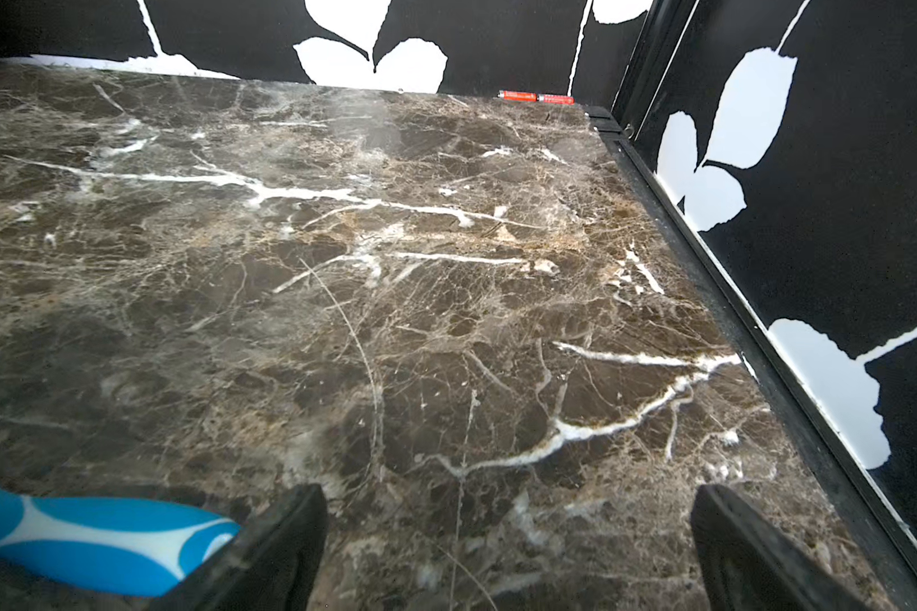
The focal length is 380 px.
Looking down the gripper's axis, the fingertips are behind the blue toy microphone near column 125, row 546 by 0.010 metres.
Seen from the wrist camera, the blue toy microphone near column 125, row 546 is offset from the fingertips by 0.123 metres to the left.
